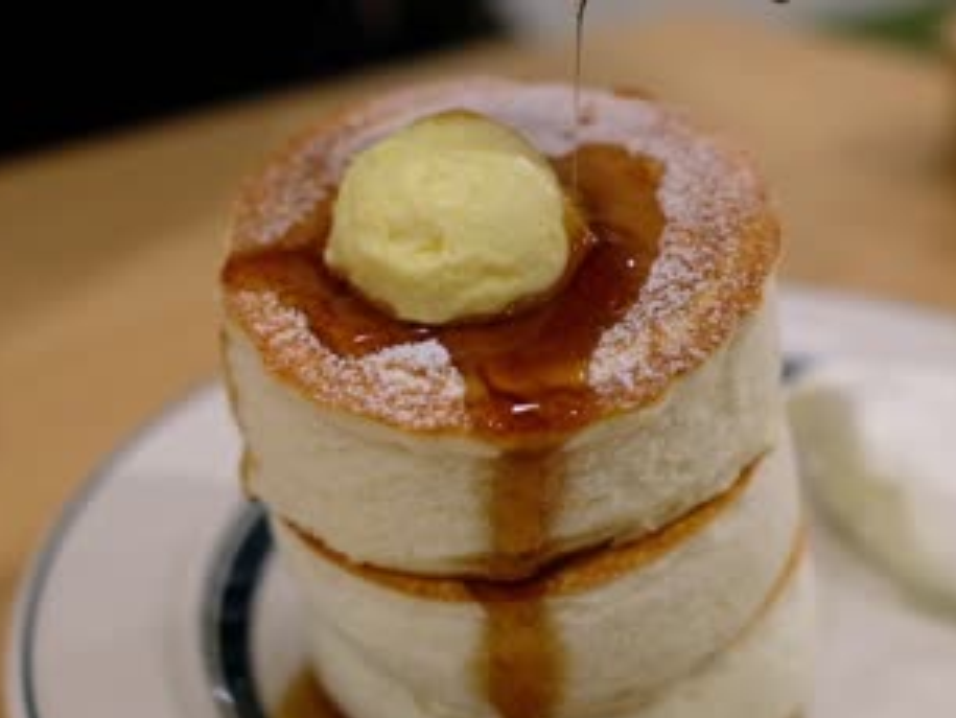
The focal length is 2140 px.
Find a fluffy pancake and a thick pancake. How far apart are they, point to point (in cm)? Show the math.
Fluffy pancake: at (424, 399), depth ≈ 38.9 cm
Thick pancake: at (578, 603), depth ≈ 41.1 cm
Offset across the image ≈ 4.8 cm
Depth offset = 41.1 − 38.9 = 2.2 cm
Total distance = √(offset across the image² + depth offset²) = √(4.8² + 2.2²) = 5.3 cm
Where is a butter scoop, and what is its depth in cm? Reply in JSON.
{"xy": [449, 221], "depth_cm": 39.9}
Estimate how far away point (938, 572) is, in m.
0.492
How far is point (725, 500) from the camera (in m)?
0.420
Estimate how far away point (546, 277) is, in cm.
40.2
